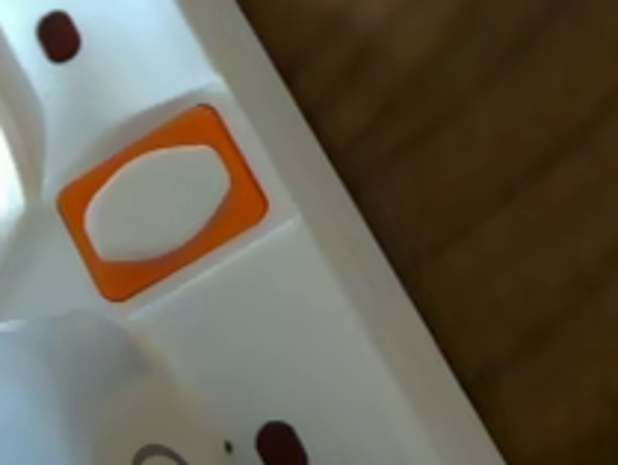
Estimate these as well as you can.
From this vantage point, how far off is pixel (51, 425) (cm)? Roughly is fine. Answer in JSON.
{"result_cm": 8}
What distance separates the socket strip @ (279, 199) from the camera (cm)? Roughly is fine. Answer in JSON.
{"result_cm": 11}
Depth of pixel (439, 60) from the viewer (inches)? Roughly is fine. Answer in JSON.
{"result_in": 5}
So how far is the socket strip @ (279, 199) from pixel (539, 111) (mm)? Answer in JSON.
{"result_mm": 34}
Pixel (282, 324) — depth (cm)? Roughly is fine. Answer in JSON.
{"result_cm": 10}
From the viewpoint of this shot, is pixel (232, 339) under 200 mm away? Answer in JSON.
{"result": true}
